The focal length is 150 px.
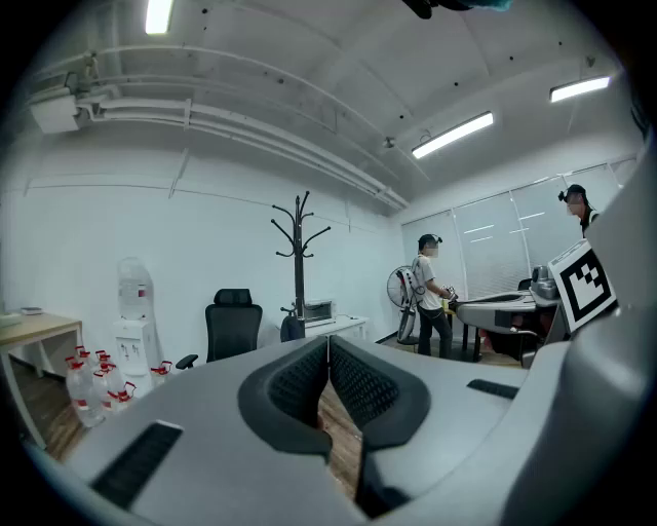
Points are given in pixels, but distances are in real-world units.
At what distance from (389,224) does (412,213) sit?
604mm

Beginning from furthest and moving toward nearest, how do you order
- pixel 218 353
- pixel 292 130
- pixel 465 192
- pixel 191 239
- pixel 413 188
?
1. pixel 413 188
2. pixel 465 192
3. pixel 292 130
4. pixel 191 239
5. pixel 218 353

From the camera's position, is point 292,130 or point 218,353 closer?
point 218,353

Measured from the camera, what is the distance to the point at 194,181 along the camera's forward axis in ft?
4.443

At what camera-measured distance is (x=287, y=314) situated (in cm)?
180.9

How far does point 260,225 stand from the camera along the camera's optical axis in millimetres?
1792

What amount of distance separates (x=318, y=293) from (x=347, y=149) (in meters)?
2.781

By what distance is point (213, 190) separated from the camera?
1487 mm

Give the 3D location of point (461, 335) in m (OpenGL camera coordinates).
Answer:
(2.366, -1.323, -2.122)

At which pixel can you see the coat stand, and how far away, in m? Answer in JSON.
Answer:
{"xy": [300, 267], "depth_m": 0.935}

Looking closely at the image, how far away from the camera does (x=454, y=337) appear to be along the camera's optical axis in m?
2.218

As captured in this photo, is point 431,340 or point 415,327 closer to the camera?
point 431,340

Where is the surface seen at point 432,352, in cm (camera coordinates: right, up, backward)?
(168.8, -148.8, -203.7)

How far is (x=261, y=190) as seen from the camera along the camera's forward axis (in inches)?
73.29

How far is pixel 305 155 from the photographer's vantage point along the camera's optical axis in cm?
181.4

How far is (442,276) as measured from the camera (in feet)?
8.478

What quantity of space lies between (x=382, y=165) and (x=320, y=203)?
1479mm

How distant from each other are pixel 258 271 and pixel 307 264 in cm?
65.9

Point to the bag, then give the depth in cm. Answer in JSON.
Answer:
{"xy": [293, 329], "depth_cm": 78.2}
